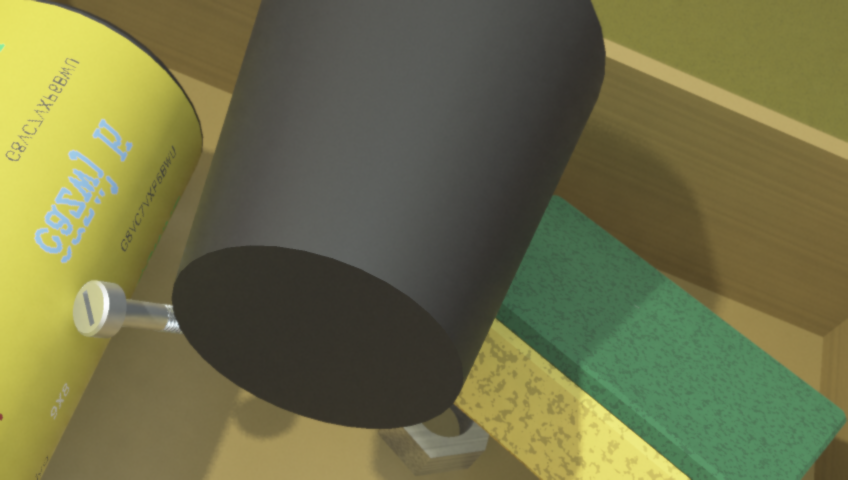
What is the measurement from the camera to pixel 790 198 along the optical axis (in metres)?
0.315

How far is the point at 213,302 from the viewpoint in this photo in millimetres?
210

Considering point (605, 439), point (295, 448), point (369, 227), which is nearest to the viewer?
point (369, 227)

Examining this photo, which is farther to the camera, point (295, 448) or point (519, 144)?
point (295, 448)

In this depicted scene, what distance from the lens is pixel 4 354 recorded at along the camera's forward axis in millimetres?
220

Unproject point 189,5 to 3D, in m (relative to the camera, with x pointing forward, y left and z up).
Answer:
(0.317, 0.064, 0.064)

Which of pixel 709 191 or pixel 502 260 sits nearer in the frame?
pixel 502 260

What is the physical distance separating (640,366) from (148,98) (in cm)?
12.7

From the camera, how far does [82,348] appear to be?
0.240m

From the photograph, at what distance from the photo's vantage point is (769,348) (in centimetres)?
35.2

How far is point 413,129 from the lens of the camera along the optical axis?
8.06 inches

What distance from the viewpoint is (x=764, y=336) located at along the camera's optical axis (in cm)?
35.4

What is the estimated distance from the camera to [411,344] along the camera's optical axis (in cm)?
20.3

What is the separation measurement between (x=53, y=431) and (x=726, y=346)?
16.1cm

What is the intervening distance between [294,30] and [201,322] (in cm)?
5.9

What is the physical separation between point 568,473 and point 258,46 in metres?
0.118

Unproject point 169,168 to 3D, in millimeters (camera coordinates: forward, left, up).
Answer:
(267, 59, 17)
